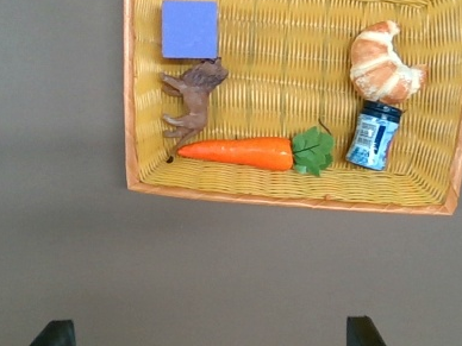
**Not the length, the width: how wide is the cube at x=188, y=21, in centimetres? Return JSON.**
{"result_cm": 5.9}

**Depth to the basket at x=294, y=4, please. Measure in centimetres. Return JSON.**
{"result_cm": 55.8}

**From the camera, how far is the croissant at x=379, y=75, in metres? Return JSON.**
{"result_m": 0.532}

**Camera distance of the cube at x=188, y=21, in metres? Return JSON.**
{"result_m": 0.497}

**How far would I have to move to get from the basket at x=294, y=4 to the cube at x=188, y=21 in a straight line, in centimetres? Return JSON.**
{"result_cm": 14.2}

